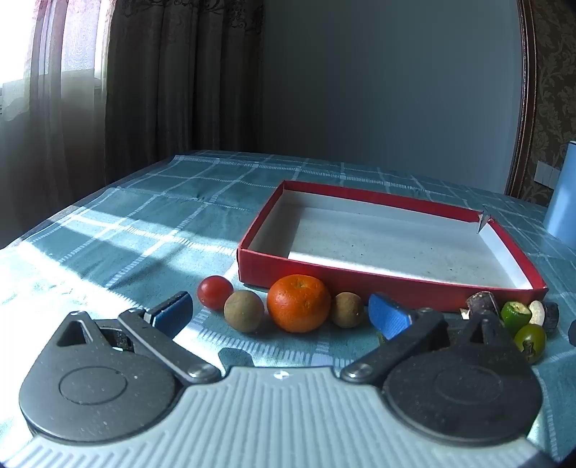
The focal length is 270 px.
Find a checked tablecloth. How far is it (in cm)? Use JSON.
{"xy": [119, 230], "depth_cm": 27.8}
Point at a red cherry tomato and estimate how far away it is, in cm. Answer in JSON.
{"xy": [215, 292], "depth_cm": 18.5}
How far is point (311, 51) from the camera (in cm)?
106.5
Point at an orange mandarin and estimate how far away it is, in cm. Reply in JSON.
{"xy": [299, 303], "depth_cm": 16.7}
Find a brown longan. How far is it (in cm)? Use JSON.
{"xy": [244, 310], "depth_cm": 16.6}
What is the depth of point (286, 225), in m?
0.313
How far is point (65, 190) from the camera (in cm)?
57.0
